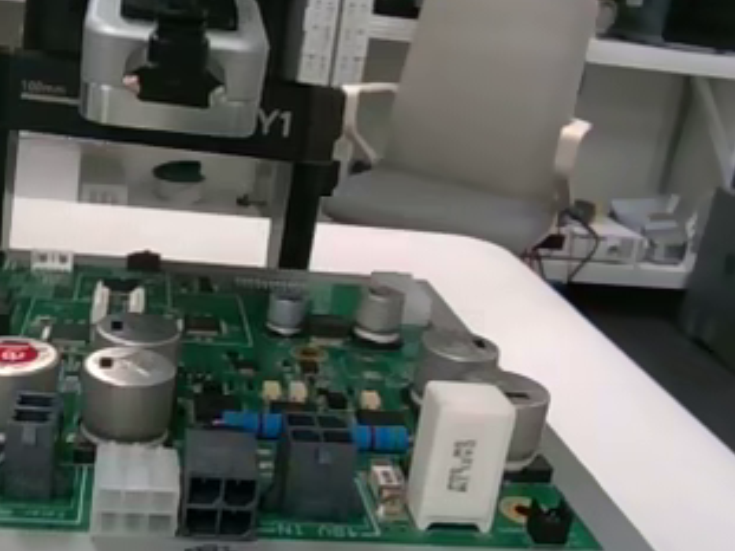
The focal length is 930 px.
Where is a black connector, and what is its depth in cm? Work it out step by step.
Position in the image: (218, 481)
Opposite edges: (217, 536), (222, 432)
Apparent size = √((222 − 217)² + (536 − 432)²) = 104 px
True size ≈ 1.8 cm
Depth = focal length × true size / apparent size = 930 × 1.8 / 104 = 16.1 cm
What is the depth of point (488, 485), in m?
0.163
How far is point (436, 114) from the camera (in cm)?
211.6
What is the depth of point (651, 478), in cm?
51.3
